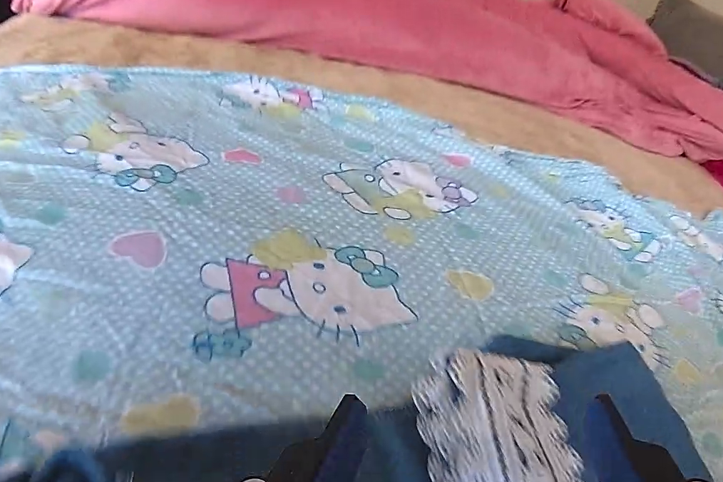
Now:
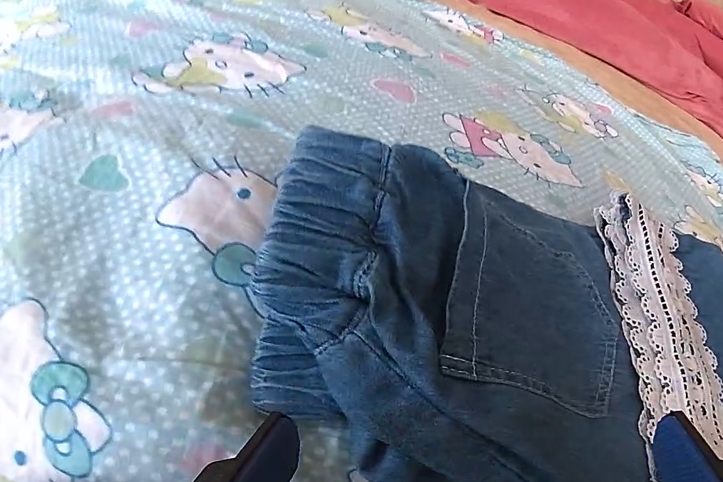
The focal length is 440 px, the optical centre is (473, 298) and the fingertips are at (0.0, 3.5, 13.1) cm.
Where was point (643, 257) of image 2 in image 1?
[491, 463]
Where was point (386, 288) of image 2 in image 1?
out of view
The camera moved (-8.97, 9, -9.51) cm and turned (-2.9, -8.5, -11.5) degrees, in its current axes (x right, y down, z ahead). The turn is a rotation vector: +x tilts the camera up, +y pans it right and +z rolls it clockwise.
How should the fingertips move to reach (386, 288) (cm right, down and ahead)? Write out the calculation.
Same point in image 1: out of view, so can't triangulate
Depth by eye: about 13.8 cm
Right of the camera = (x - centre x) * depth / focal length = (386 - 473) * 13.8 / 440 = -2.7 cm
Down from the camera = (y - centre y) * depth / focal length = (288 - 298) * 13.8 / 440 = -0.3 cm
Offset = (right, down, depth) - fingertips = (-2.7, -0.3, 13.8) - (0.0, 3.5, 13.1) = (-2.7, -3.8, 0.7) cm
Would the fingertips close on that exact spot? no
